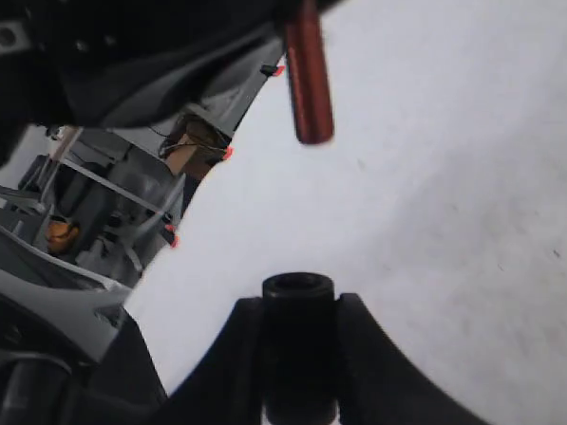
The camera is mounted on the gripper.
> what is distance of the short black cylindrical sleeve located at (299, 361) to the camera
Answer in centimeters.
10.6 cm
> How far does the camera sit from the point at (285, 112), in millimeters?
642 mm
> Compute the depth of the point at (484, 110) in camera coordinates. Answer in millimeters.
372 mm
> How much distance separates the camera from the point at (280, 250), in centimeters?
48.8 cm
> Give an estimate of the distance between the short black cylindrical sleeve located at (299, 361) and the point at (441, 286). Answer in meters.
0.246 m
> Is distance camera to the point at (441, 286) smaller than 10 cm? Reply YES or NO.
NO
